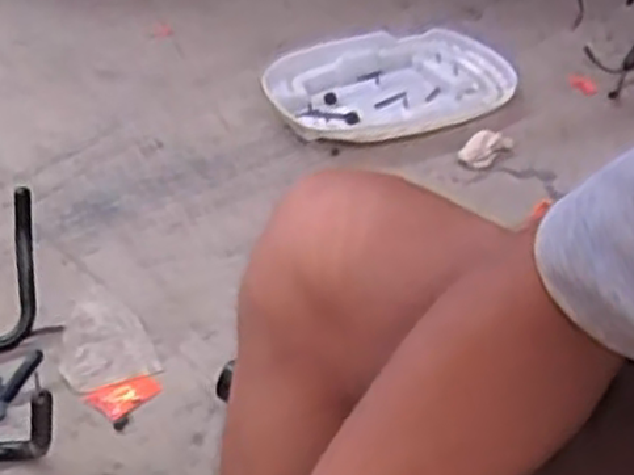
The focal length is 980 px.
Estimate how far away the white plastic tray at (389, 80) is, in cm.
148.9
